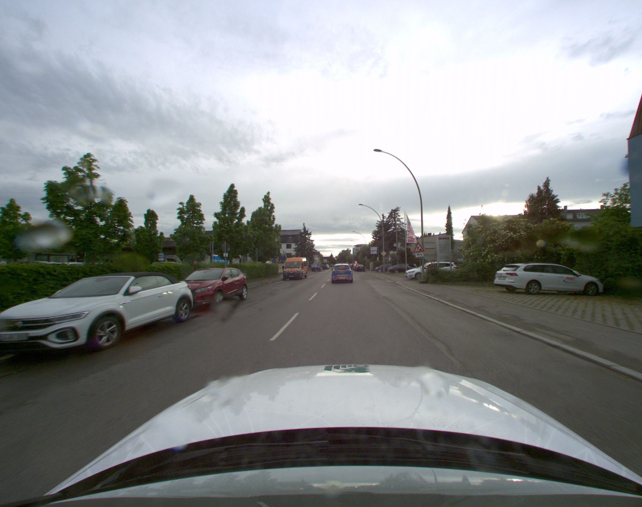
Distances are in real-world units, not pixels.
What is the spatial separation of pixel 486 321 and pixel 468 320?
0.46 meters

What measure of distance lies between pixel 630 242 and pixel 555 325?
9.93 meters

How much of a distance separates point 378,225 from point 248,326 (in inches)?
2196

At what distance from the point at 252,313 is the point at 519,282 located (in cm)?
1166

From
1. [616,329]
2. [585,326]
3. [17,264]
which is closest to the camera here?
[616,329]

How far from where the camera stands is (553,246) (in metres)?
16.9

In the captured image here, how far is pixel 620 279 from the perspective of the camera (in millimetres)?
11194

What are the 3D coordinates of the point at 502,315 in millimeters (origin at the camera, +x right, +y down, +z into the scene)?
(5017, 1677, 7066)

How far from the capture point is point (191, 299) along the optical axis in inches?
350

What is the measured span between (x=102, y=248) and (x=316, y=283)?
529 inches

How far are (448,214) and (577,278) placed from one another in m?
41.7

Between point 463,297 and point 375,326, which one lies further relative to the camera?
point 463,297

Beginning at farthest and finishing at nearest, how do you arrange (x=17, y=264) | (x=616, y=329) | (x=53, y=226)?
(x=53, y=226), (x=17, y=264), (x=616, y=329)

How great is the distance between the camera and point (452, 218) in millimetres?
49511

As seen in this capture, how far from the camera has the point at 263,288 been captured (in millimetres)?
19747

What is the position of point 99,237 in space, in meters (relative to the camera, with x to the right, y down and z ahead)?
(-9.07, -0.62, 12.13)

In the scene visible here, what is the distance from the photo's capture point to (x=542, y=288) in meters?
11.7

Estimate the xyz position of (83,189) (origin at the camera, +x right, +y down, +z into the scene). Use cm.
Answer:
(-912, -246, 1151)

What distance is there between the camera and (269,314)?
8738 mm

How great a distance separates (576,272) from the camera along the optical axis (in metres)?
11.6

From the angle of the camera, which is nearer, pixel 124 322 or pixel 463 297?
pixel 124 322

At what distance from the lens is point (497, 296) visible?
34.7ft

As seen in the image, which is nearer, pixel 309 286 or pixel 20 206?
pixel 309 286
